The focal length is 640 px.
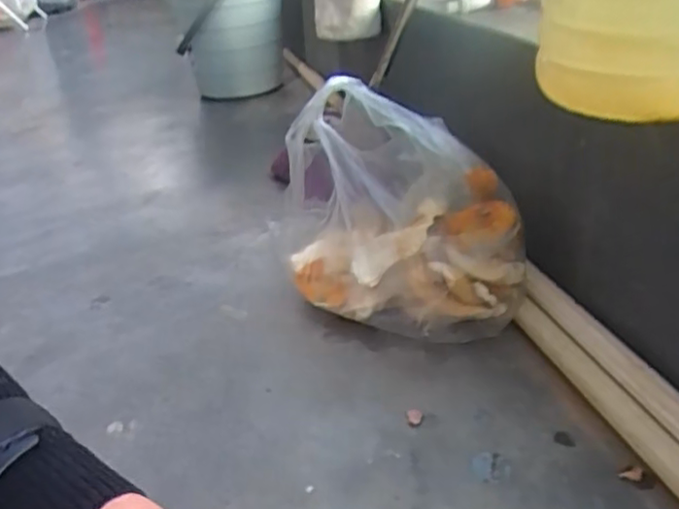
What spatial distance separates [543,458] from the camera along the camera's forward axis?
538 mm

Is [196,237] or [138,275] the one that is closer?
[138,275]

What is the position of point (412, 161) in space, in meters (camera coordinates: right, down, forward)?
(0.078, -0.100, 0.693)

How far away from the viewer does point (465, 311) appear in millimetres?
660

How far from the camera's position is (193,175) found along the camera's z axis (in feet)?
3.739

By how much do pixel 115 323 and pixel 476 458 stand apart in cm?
43.5

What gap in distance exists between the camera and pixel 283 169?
1088 mm

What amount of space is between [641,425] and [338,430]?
248mm

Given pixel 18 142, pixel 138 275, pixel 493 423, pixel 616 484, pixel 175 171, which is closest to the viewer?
pixel 616 484

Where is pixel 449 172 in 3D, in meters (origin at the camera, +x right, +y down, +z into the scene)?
(0.115, -0.087, 0.682)

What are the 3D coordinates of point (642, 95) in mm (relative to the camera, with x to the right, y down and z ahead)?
(206, -108, 448)

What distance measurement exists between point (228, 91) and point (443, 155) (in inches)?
38.21

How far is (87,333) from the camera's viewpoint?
734mm

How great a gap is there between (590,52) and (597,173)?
8.49 inches

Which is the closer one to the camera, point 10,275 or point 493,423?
point 493,423

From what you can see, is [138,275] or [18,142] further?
[18,142]

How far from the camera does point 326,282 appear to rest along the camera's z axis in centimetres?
72.1

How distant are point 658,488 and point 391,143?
392 mm

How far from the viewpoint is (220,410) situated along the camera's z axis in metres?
0.606

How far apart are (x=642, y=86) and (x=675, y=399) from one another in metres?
0.243

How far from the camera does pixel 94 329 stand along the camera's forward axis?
0.738m

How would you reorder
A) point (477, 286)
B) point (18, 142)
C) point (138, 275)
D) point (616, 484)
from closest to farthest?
point (616, 484) → point (477, 286) → point (138, 275) → point (18, 142)

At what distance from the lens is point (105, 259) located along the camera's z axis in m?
0.873
